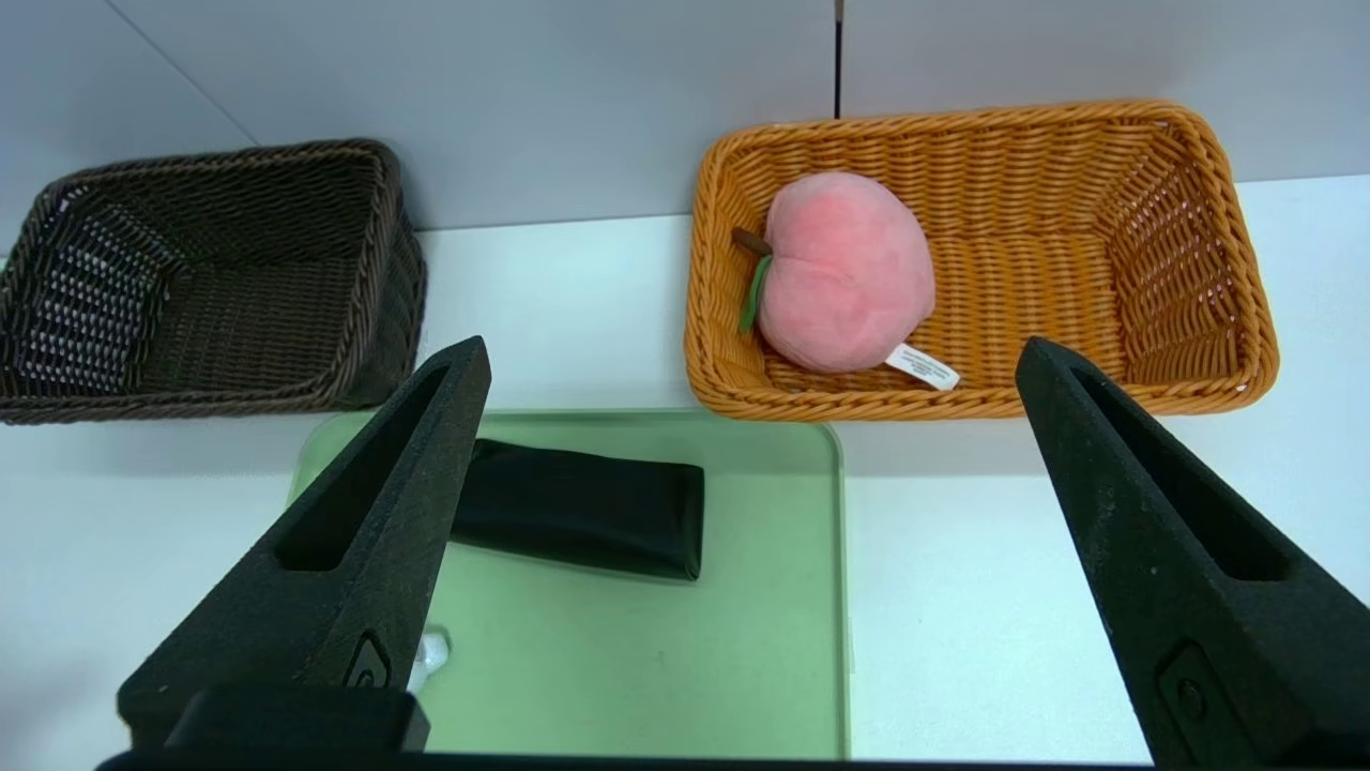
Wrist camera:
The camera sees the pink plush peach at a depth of 38.2 centimetres.
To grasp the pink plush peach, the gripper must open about 9.9 centimetres.
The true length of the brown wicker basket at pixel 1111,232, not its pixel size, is 29.7 centimetres.
